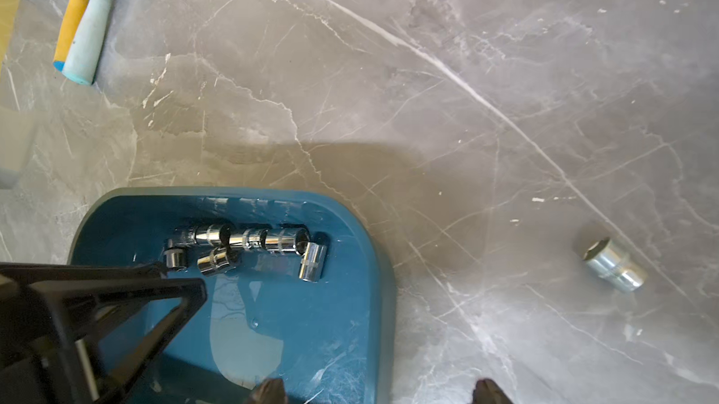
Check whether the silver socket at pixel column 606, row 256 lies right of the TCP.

Yes

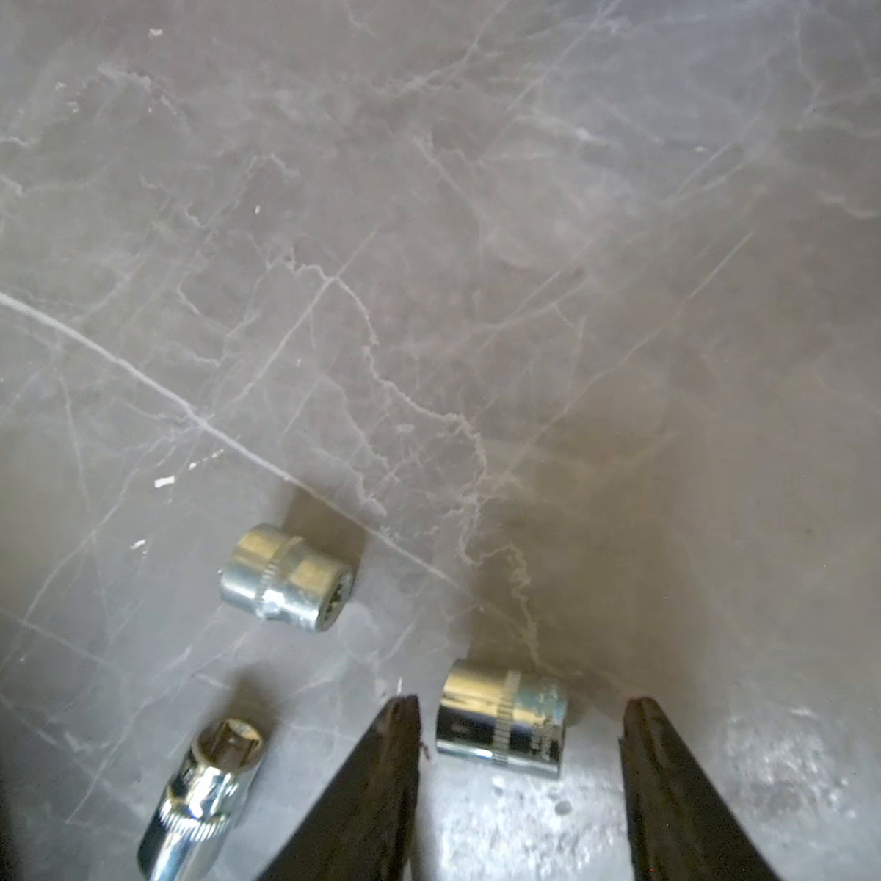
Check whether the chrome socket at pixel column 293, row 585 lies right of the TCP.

No

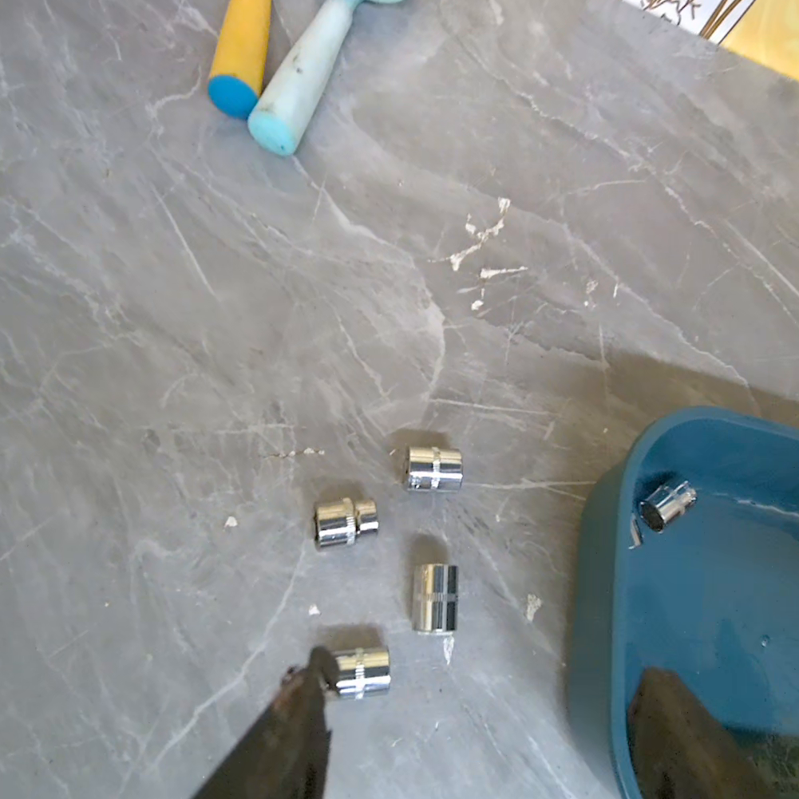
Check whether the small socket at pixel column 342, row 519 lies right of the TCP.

No

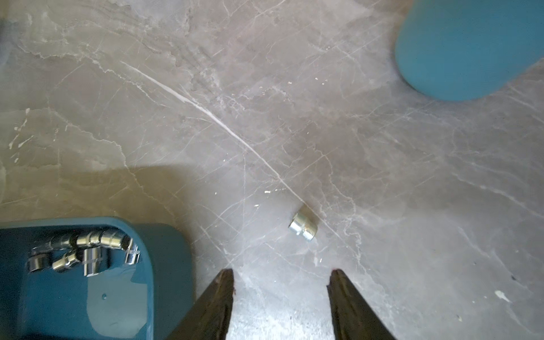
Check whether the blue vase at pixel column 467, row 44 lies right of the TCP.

Yes

